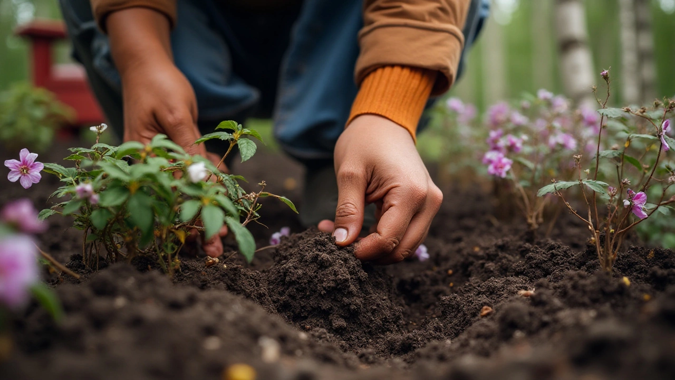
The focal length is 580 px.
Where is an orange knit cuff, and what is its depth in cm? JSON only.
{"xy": [395, 95], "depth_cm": 48.5}
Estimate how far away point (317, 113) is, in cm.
61.2
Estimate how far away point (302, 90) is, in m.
0.637
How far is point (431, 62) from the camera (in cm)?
48.4
